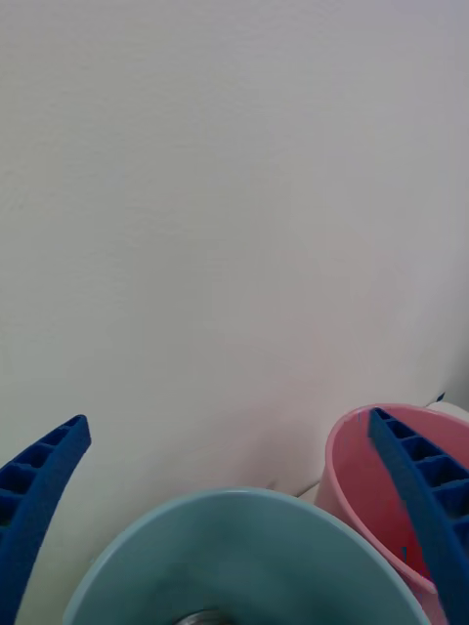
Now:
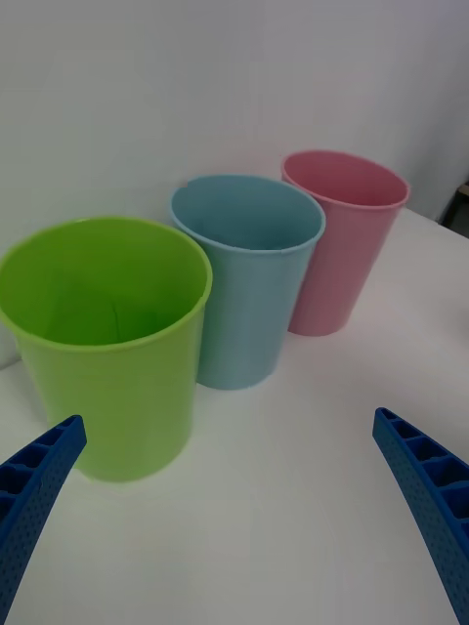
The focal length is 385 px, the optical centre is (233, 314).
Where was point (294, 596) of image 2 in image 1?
out of view
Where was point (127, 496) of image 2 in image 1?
out of view
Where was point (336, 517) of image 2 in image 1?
out of view
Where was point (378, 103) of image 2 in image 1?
[439, 307]
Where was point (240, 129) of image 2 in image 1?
[251, 376]
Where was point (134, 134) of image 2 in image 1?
[45, 426]
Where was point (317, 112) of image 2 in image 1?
[364, 333]
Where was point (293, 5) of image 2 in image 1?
[334, 212]
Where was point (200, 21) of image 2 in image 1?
[182, 245]
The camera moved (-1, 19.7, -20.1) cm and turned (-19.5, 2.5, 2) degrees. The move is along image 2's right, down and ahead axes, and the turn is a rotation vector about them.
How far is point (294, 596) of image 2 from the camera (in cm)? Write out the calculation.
Same point in image 1: out of view, so can't triangulate
Estimated depth ≈ 33.6 cm
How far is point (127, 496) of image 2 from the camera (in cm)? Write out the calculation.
Same point in image 1: out of view, so can't triangulate
Estimated depth ≈ 38.4 cm
